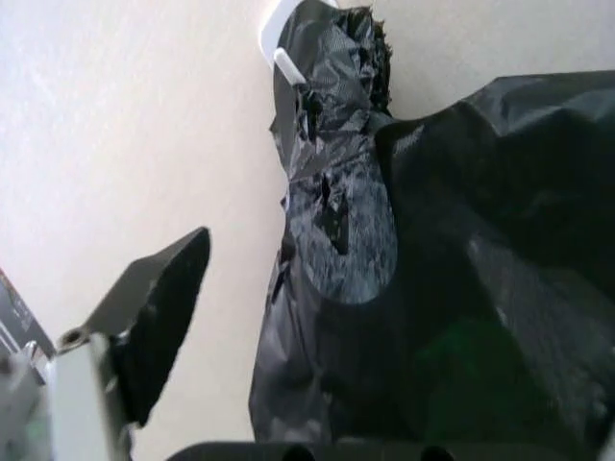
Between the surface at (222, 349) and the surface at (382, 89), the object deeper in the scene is the surface at (222, 349).
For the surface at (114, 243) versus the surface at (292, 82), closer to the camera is the surface at (292, 82).
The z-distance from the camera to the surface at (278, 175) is 24.4 cm.
